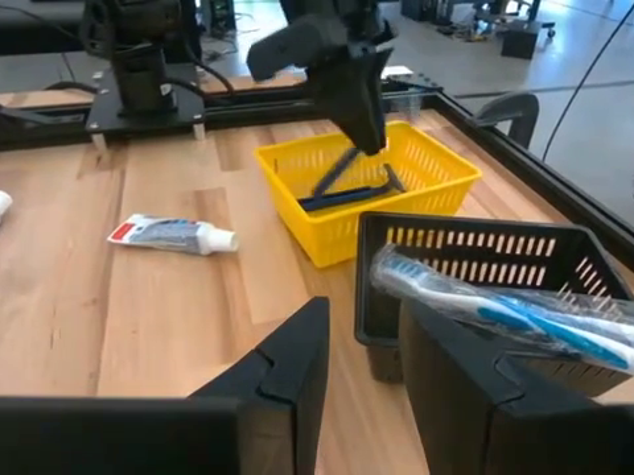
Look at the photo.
Query: Say how far pixel x=600, y=341 is from pixel x=433, y=48. Give it in m. Roughly is fine.
Result: 4.33 m
Query: Okay, pixel x=433, y=48 versus pixel x=530, y=218: which one's closer to the camera?
Result: Pixel x=530, y=218
Query: depth of pixel x=292, y=339
Give it in m. Roughly is fine.
Result: 0.08 m
Query: Find the real distance, not the image one, between pixel x=588, y=210 and pixel x=217, y=214. Give it in m. Roughly is fine.
Result: 0.32 m
Query: What's the z-distance of pixel x=217, y=214 from the camera (m)? Roughly is fine.
Result: 0.38 m
Query: Is pixel x=588, y=210 less than 0.79 m out from the lens? Yes or no?
Result: Yes
Query: Distance of pixel x=577, y=244 from camera < 0.4 m? Yes or no?
Result: Yes
Query: Estimate the camera's range to pixel x=600, y=341. Give it in m. Roughly is fine.
Result: 0.19 m
